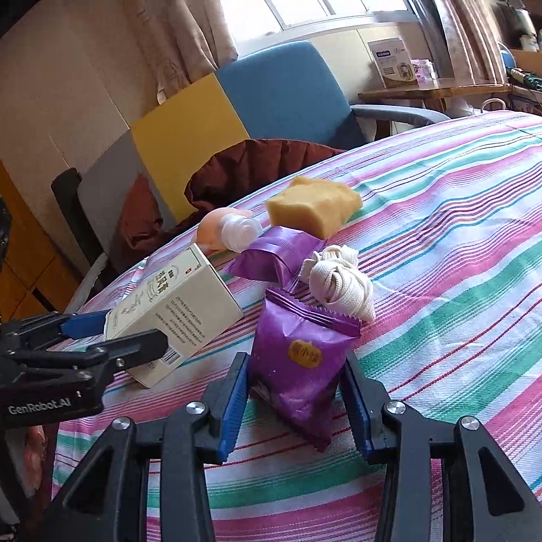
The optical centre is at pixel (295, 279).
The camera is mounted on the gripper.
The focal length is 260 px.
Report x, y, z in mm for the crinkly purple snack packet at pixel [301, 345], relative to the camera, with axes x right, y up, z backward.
(3, -21, -99)
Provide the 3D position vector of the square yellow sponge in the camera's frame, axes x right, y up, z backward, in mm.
(19, 67, -198)
